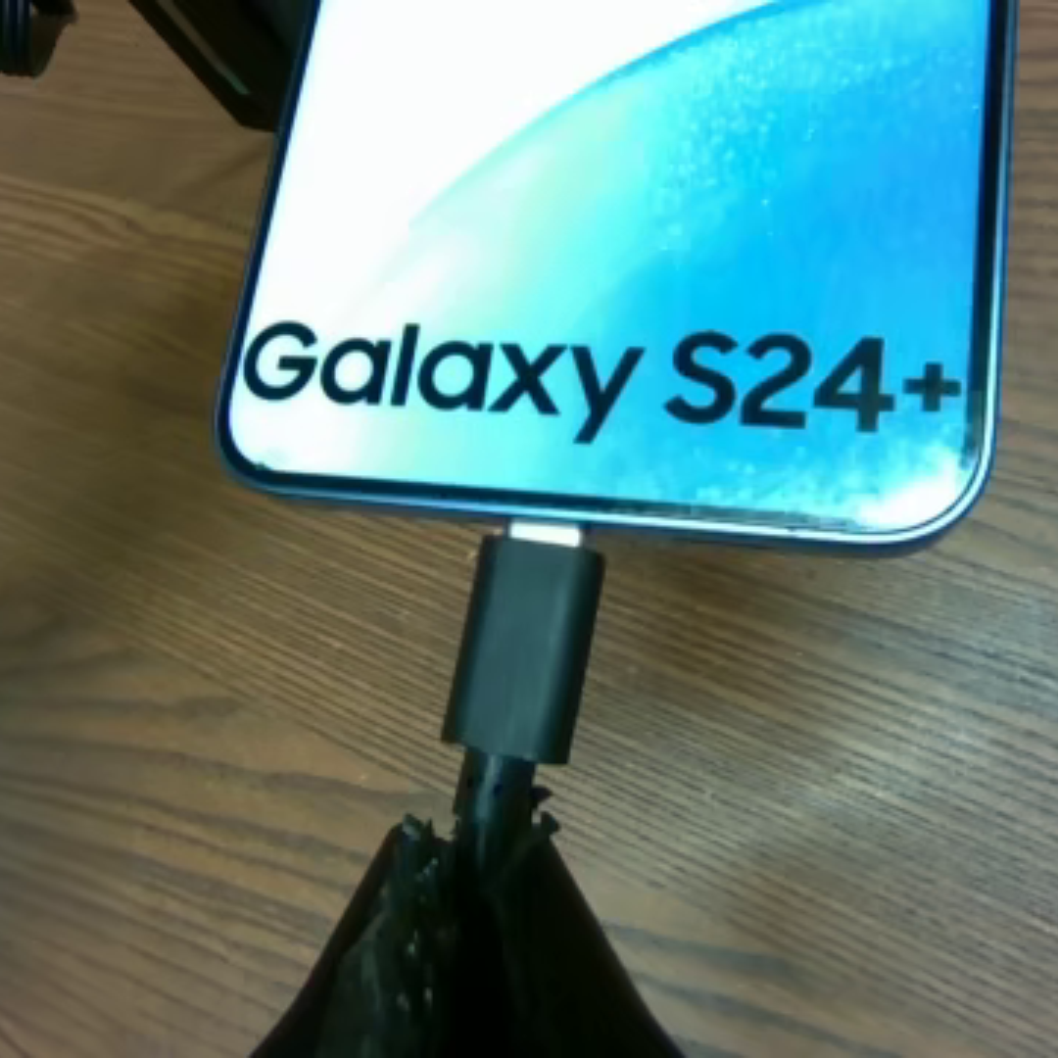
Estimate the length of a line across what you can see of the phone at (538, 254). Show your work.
Actual size ≈ 7.2 cm
Endpoints: (256, 242), (1001, 276)
Size in the image = sqrt((1001 - 256)^2 + (276 - 242)^2) = 746 px
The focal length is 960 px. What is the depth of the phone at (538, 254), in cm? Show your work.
Depth = focal length * actual size / size in the image = 960 * 7.2 / 746 = 9.3 cm
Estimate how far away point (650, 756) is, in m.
0.26
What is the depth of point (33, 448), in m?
0.37
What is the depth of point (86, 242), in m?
0.40
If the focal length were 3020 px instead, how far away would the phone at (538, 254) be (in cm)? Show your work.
Depth = focal length * actual size / size in the image = 3020 * 7.2 / 746 = 29.1 cm
